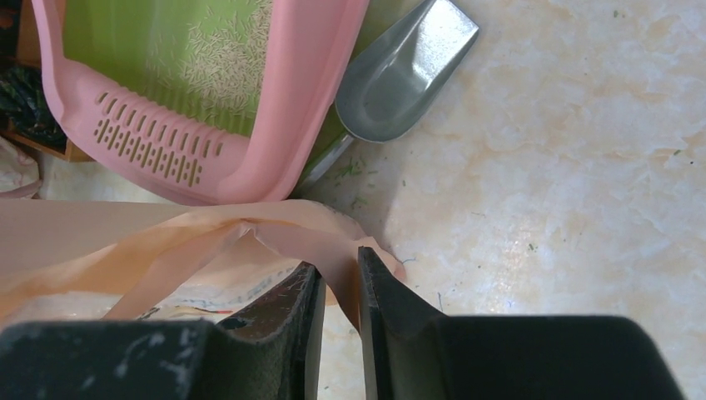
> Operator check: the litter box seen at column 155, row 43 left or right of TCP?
left
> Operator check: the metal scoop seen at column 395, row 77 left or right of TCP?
right
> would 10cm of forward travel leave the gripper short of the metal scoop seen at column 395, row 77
yes
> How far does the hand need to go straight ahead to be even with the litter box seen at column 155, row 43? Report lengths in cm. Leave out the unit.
31.8
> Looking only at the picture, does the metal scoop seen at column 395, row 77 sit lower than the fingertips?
no
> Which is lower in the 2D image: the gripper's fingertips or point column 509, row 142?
the gripper's fingertips
